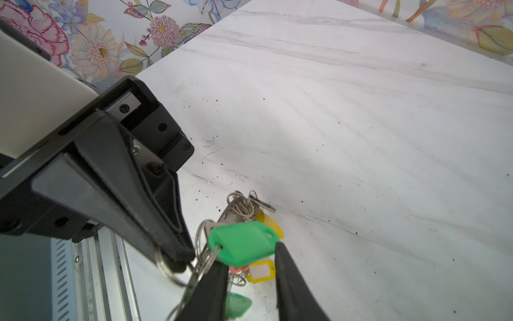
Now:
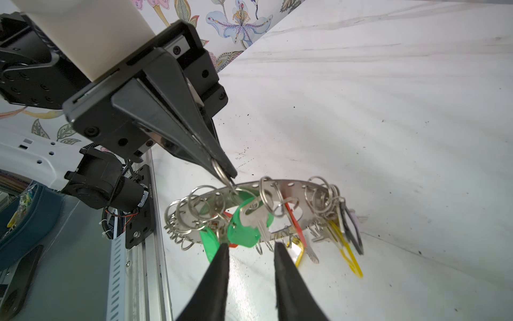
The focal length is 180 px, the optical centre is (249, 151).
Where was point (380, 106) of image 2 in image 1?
[338, 109]
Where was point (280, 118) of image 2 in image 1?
[249, 109]
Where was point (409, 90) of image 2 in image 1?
[360, 97]
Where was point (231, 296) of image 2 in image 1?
hidden
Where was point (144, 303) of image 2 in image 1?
[101, 297]
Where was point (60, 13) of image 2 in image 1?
moved
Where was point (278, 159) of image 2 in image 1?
[247, 150]
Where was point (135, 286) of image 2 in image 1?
[89, 281]
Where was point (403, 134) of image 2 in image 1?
[353, 136]
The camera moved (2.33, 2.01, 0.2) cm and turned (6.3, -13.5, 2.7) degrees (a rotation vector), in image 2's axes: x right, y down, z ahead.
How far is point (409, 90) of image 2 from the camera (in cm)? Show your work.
Match in image 1: (360, 97)
Lens distortion: small
With the camera's turn undone = (360, 97) rotated by (-6.3, 13.5, -2.7) degrees = (422, 102)
Parallax in x = 422 - 409 = 13 px
Pixels from centre = 422 - 249 = 173 px
Depth = (focal length × move right - pixels from centre × move ahead) / parallax = (180 × 2.33 - 173 × 0.2) / 13 = (419.4 - 34.6) / 13 = 384.8 / 13 = 29.6 cm
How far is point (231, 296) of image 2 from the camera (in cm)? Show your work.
Match in image 1: hidden, so can't triangulate
Estimated depth ≈ 24.4 cm
